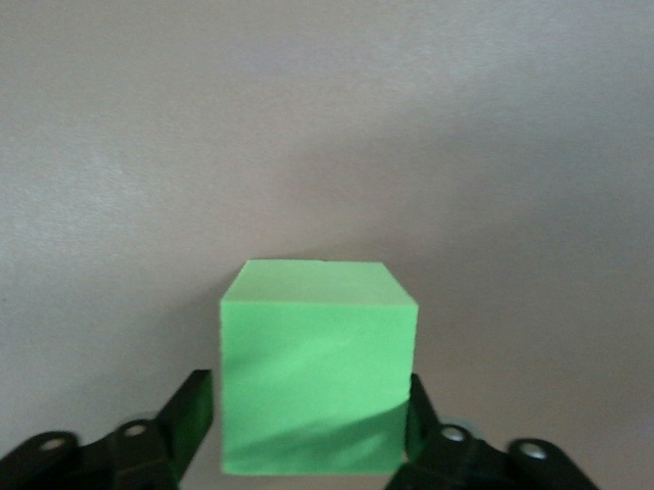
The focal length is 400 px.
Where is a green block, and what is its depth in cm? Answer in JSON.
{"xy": [319, 334], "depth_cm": 12.1}
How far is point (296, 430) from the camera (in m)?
0.126
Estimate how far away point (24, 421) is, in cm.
18.0
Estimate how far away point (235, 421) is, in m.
0.124
